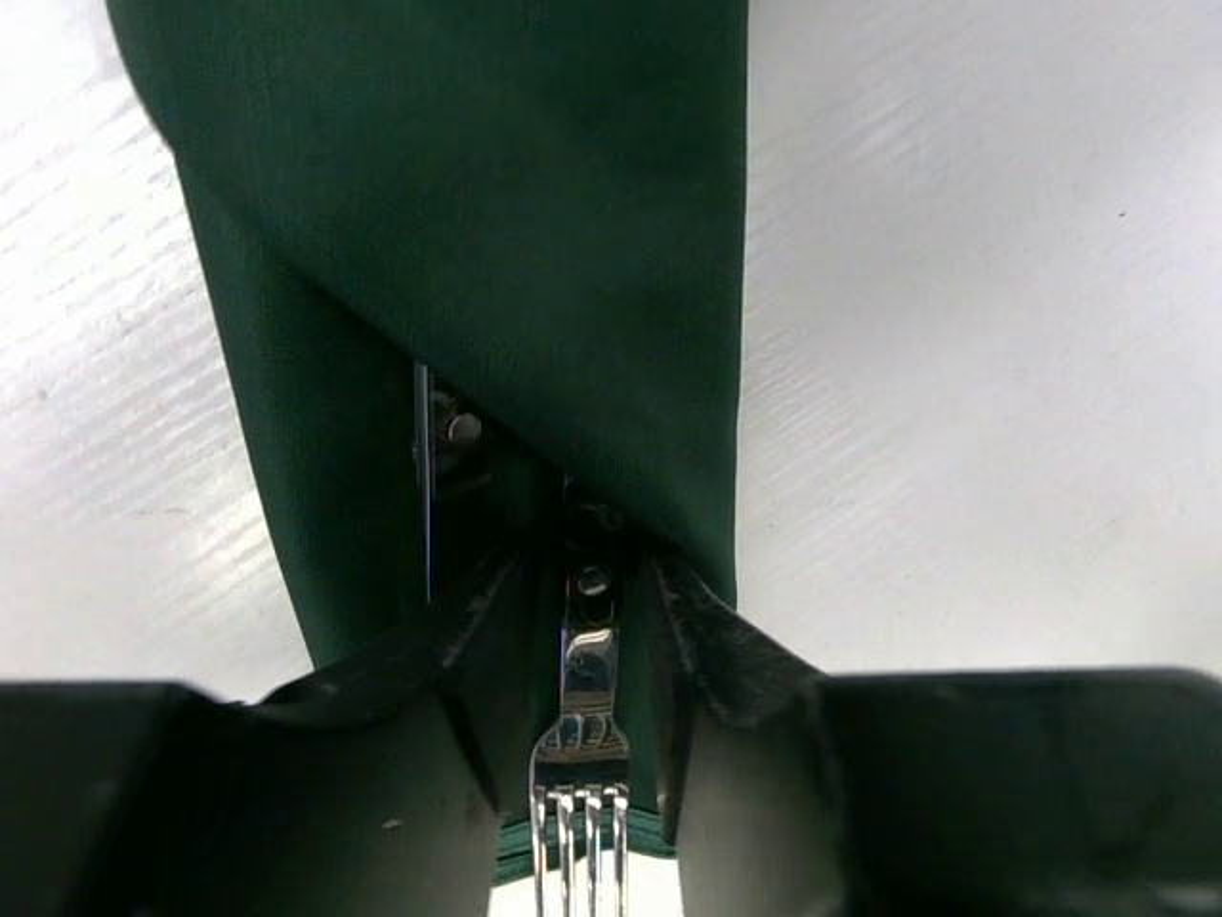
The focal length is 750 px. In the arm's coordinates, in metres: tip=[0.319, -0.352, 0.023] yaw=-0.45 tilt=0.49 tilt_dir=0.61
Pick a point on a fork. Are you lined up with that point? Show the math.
Fork: pixel (579, 763)
Spot straight below the gripper: (587, 550)
Gap right in the picture ≈ -0.006 m
Gap up in the picture ≈ -0.041 m
Picture right, in the arm's axes = (cos(yaw), sin(yaw)) = (cos(-0.45), sin(-0.45)) = (0.900, -0.435)
Picture up, in the arm's axes = (-sin(yaw), cos(yaw)) = (0.435, 0.900)
Move = gap right × picture right + gap up × picture up = -0.006 × (0.900, -0.435) + (-0.041) × (0.435, 0.900) = (-0.023, -0.034) m
Goal = tip + move = (0.319, -0.352) + (-0.023, -0.034) = (0.296, -0.386) m
Length of the move = √((-0.023)² + (-0.034)²) = 0.041 m
Lined up (within 0.02 m)? 0.041 ≥ 0.02, so no
